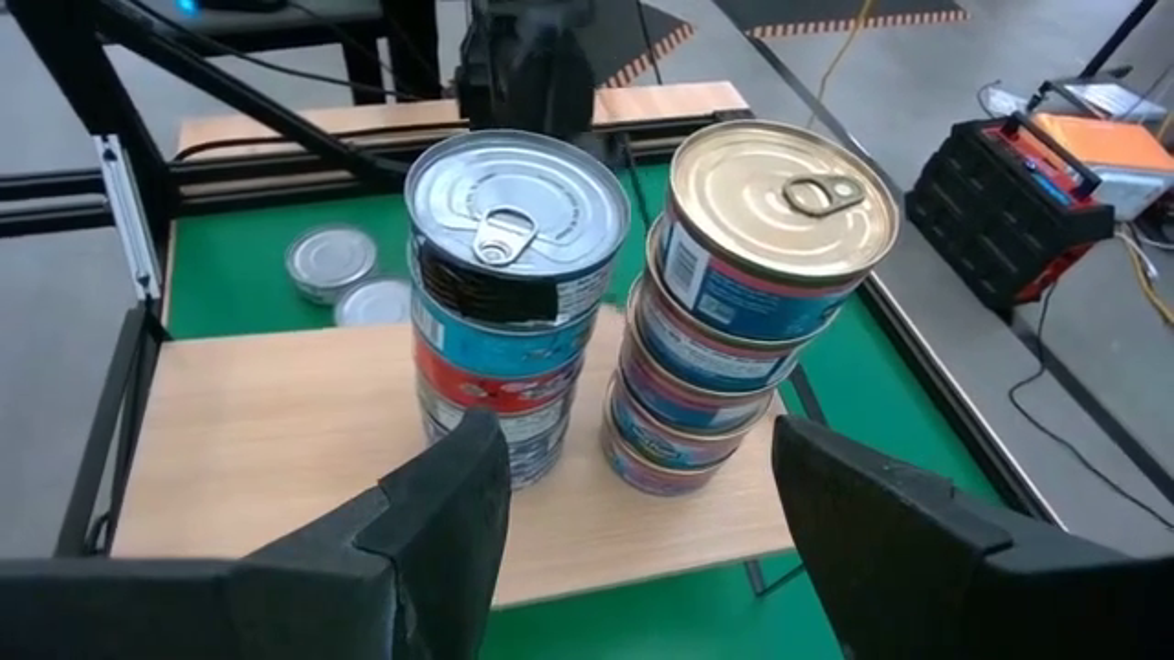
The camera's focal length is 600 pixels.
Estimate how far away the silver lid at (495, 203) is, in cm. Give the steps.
Real size ≈ 8.3 cm
Opposite edges: (408, 203), (626, 203)
Apparent size = 626 - 408 = 218 px
Depth = focal length · real size / apparent size = 600 · 8.3 / 218 = 22.8 cm
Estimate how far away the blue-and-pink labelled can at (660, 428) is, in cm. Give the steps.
Real size ≈ 6.9 cm
Opposite edges: (611, 408), (728, 456)
Apparent size = √((728 - 611)² + (456 - 408)²) = 126 px
Depth = focal length · real size / apparent size = 600 · 6.9 / 126 = 32.9 cm
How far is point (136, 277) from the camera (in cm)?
56.4
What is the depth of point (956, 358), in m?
1.90
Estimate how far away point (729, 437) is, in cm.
30.3
